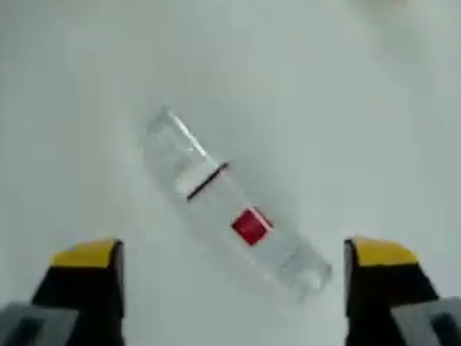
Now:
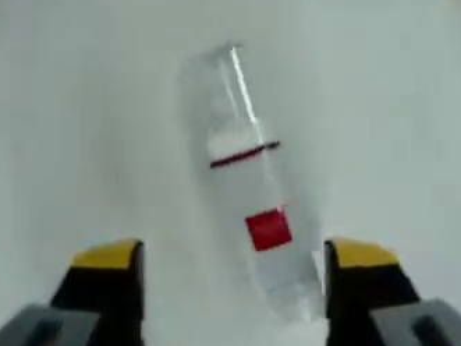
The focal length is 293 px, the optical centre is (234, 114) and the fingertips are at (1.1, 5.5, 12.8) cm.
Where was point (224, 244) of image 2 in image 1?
[213, 254]
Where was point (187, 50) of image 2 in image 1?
[140, 111]
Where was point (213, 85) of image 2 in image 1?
[164, 146]
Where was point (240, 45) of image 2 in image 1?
[181, 104]
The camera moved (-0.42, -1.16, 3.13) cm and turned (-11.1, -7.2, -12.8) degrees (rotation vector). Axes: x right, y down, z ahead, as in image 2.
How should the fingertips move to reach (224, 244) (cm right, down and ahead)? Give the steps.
Same point in image 1: (213, 254)
Lens distortion: too large to triangulate
Estimated depth ≈ 12.8 cm
Right of the camera ≈ -0.5 cm
Down from the camera ≈ 6.1 cm
From the fingertips = (right, down, depth) - fingertips = (-0.5, 6.1, 12.8) - (1.1, 5.5, 12.8) = (-1.6, 0.6, 0.0) cm
Would closing now pinch that exact spot? yes
